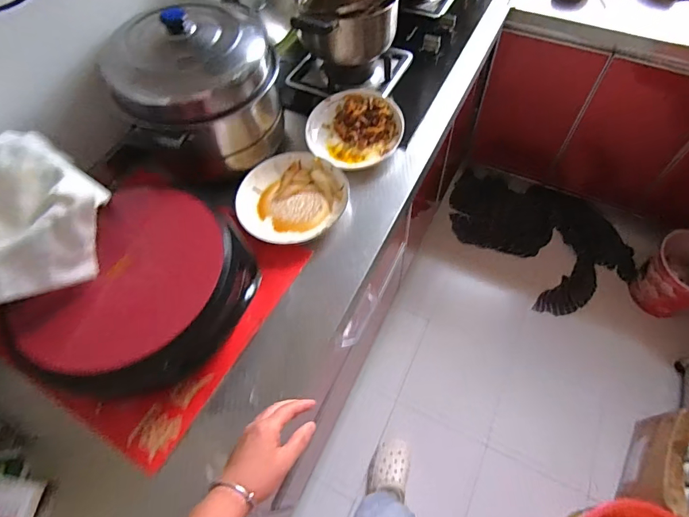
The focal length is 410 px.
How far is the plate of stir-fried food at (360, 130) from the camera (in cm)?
84.8
